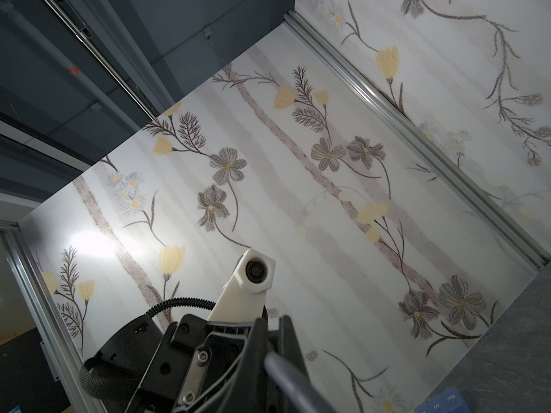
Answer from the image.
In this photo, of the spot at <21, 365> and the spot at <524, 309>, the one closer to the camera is the spot at <524, 309>.
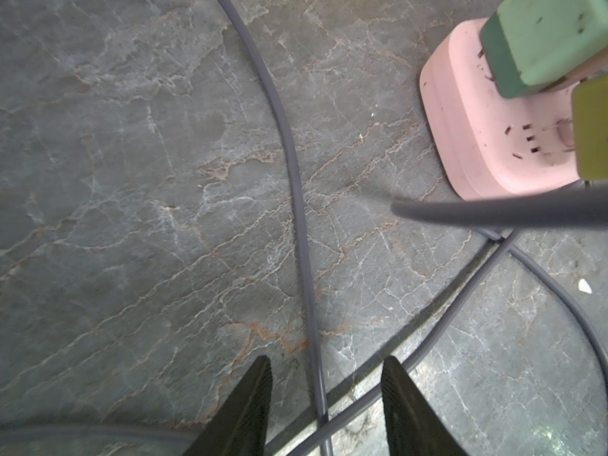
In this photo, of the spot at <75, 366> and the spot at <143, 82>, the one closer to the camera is the spot at <75, 366>.
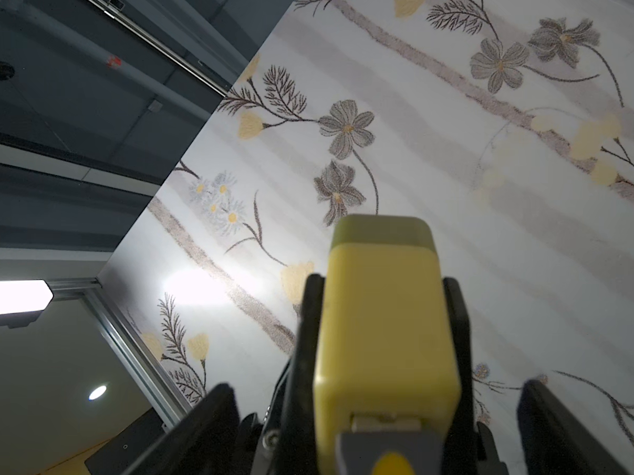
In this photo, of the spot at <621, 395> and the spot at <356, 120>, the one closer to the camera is the spot at <621, 395>.
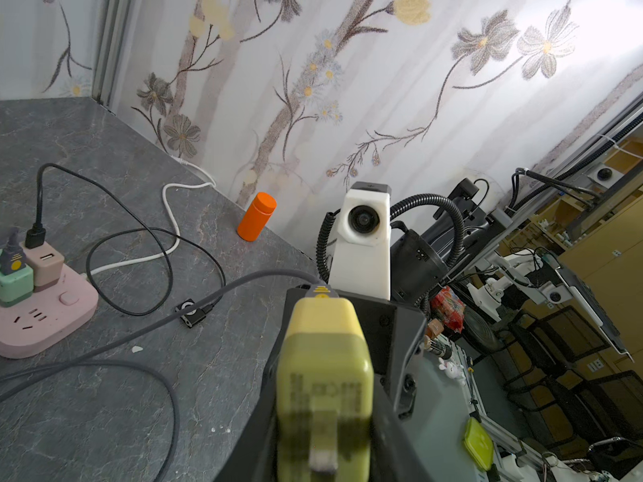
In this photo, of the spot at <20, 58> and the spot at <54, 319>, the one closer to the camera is the spot at <54, 319>.
